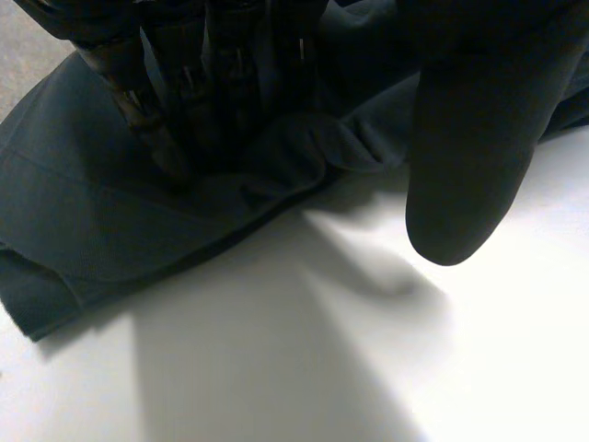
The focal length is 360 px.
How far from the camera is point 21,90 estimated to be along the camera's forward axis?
0.542 m

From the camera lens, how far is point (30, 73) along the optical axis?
53.8cm

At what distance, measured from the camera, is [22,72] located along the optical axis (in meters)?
0.534

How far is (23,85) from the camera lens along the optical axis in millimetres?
540

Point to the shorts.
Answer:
[110,213]
